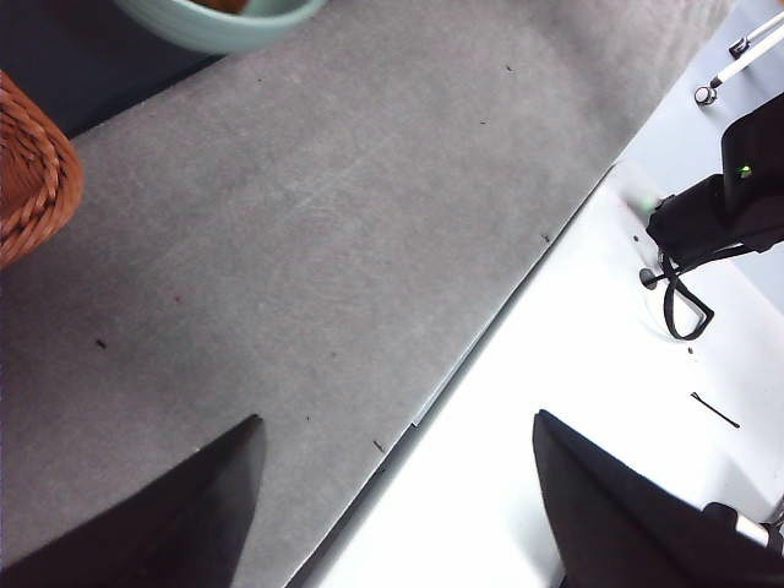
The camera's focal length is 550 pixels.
Where would you grab the teal bowl @ (197,27), its left or right side, to pull it in toward the middle of the image? Format: JSON

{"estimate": "right"}

Should a planner that only sees the left half of the picture be able to grasp the teal bowl @ (197,27)? Format: JSON

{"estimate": "yes"}

